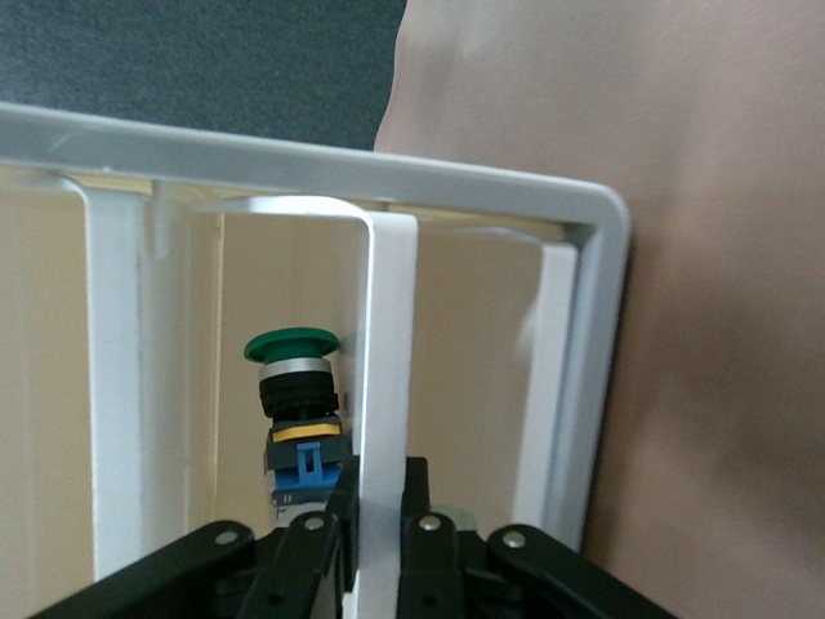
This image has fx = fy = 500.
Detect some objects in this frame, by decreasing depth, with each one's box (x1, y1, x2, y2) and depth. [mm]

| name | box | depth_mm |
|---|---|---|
| white plastic bin | [0, 104, 629, 616] | 256 |
| green push button switch | [244, 328, 340, 365] | 199 |

